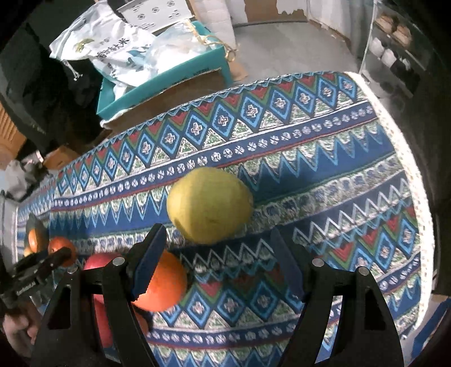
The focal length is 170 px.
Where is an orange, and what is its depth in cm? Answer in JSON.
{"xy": [166, 288], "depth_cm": 12.5}
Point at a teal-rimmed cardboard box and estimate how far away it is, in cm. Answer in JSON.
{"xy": [213, 59], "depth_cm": 32.1}
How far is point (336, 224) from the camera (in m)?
0.144
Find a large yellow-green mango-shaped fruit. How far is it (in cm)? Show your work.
Pixel: (209, 204)
Endpoints: (178, 230), (238, 179)
Size in the image = √((238 − 178)² + (230 − 179)²) = 79 px
Real size ≈ 6.4 cm
Depth = focal length × real size ÷ size in the image = 170 × 6.4 ÷ 79 = 13.8 cm
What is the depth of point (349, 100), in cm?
15.7
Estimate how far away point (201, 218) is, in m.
0.127
